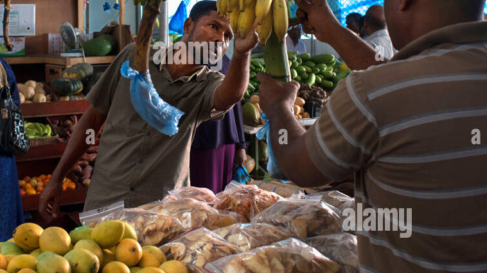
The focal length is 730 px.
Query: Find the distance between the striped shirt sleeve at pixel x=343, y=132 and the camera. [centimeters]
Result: 163
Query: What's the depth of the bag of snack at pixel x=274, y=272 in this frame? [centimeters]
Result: 180
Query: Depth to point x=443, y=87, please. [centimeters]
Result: 159
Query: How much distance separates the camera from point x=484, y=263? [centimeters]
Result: 159
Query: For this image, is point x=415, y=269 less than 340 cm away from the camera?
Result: Yes
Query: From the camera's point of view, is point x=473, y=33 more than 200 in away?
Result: No
